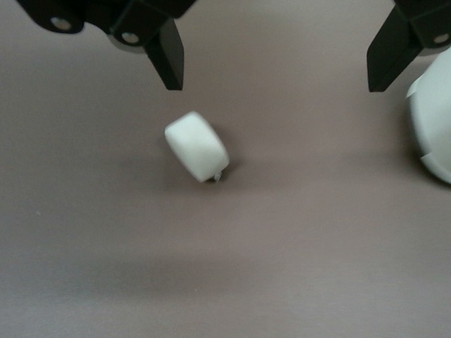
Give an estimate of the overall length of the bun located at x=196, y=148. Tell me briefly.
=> Looks like 66 millimetres.
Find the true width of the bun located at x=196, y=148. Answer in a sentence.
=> That'd be about 42 millimetres.
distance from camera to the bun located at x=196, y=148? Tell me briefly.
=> 278 millimetres or so.
